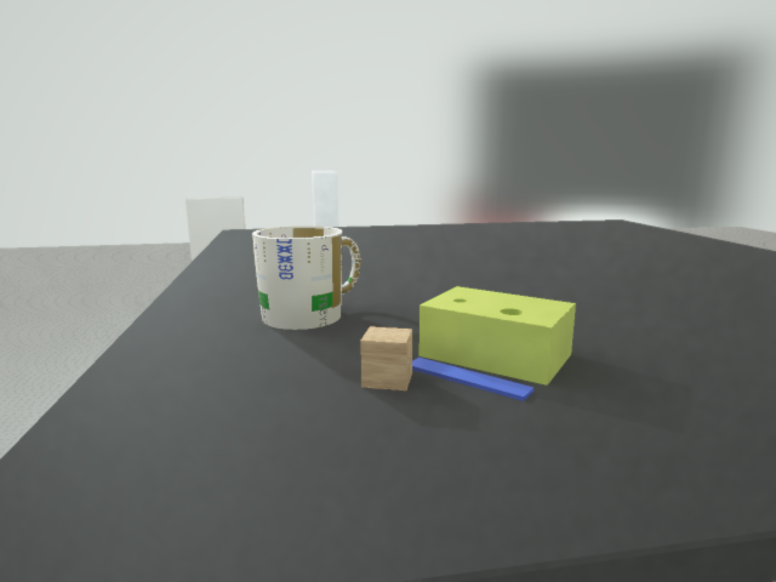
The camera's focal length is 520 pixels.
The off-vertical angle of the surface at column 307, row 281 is 2°.
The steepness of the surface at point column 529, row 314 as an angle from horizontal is 1°.
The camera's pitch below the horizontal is 15°.
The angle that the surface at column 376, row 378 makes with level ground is 90°.
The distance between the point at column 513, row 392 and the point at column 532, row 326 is 0.05 metres.
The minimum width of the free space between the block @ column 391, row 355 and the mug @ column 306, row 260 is 0.12 metres.
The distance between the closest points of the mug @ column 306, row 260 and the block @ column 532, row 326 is 0.12 metres.
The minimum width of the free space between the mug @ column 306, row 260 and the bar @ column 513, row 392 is 0.13 metres.
